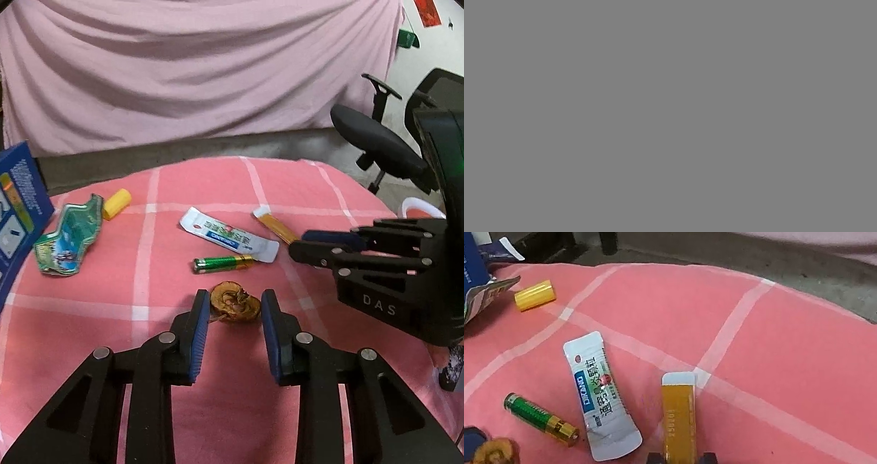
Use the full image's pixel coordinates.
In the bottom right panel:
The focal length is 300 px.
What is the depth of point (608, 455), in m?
0.121
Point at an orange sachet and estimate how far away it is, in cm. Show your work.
Position in the image: (679, 430)
Edges: (664, 453), (697, 451)
Span in the image = sqrt((697 - 664)**2 + (453 - 451)**2) = 33 px
Real span ~ 1.3 cm
Distance = focal length * real span / span in the image = 300 * 1.3 / 33 = 11.8 cm
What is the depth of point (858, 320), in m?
0.166
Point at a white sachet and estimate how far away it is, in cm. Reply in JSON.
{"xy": [602, 395], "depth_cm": 14.1}
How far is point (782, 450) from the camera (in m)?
0.120
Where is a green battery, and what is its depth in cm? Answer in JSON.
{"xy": [541, 418], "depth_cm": 12.6}
